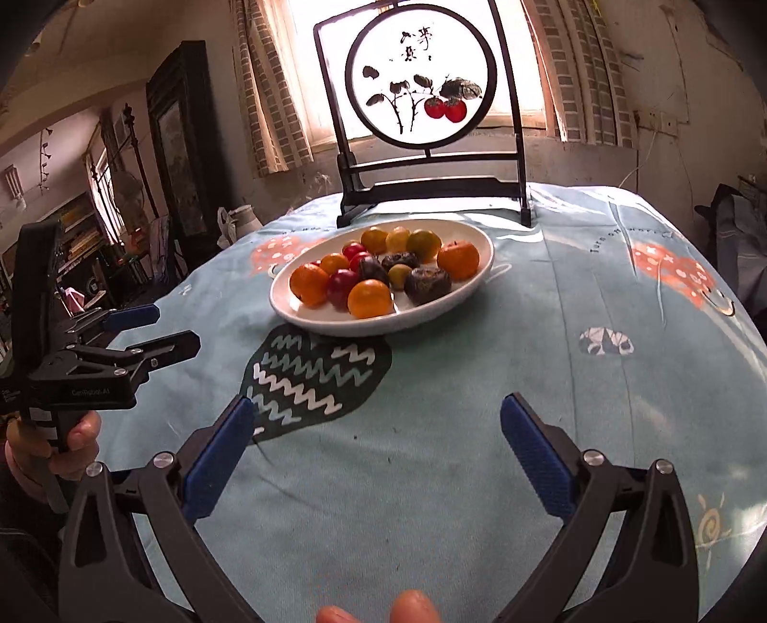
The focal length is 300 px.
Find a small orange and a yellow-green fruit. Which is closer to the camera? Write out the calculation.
Small orange: at (368, 299), depth ≈ 25.3 cm
Yellow-green fruit: at (398, 273), depth ≈ 29.6 cm
Compare the depths: 25.3 < 29.6
Closer: small orange
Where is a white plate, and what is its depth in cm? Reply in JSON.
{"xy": [350, 325], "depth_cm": 22.7}
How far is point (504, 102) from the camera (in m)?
0.787
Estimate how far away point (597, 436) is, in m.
0.129
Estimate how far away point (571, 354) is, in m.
0.187
